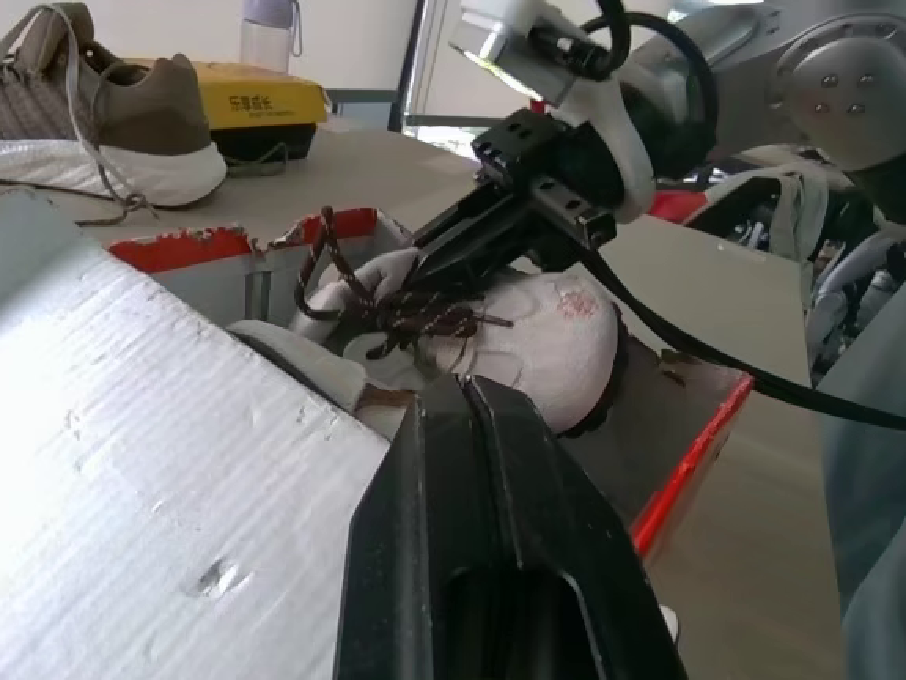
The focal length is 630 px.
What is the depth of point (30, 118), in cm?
42.7
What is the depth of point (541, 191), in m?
0.239
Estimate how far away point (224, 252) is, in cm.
23.9
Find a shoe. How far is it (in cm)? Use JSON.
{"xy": [57, 114], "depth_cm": 42.7}
